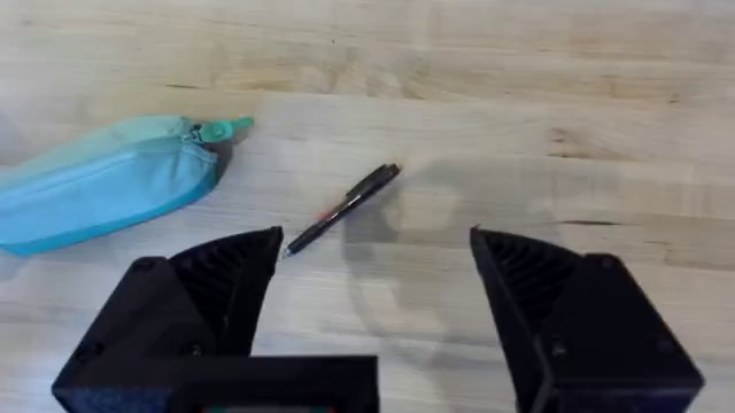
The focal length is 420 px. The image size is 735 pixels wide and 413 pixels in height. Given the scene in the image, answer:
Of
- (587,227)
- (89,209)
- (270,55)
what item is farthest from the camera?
(270,55)

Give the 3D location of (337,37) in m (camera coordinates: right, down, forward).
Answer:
(-0.034, -0.155, 0.399)

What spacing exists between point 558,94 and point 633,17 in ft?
0.31

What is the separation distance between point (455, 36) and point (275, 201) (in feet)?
0.75

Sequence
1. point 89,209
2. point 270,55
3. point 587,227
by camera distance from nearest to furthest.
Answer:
1. point 89,209
2. point 587,227
3. point 270,55

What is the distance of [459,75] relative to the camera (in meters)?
0.39

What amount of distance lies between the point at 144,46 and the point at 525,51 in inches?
14.46

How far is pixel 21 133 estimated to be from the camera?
42.5 cm

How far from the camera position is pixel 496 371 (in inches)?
15.24

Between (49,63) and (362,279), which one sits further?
(49,63)

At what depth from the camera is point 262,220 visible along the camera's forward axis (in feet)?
1.33

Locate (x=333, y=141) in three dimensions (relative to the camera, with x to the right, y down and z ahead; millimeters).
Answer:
(-37, -56, 399)

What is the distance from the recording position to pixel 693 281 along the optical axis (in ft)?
1.22

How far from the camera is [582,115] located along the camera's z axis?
38.1cm

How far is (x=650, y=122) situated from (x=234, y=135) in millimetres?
384

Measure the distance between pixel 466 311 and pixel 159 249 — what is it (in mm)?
303

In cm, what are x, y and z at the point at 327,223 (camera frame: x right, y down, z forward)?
(-4.2, 2.1, 39.5)

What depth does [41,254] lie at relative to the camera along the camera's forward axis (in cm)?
42.2

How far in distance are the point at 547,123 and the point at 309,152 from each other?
22.1 cm

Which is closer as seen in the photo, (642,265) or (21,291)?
(642,265)

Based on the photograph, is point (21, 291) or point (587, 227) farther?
point (21, 291)

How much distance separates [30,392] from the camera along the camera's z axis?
1.390ft

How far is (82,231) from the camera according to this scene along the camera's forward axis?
388 millimetres
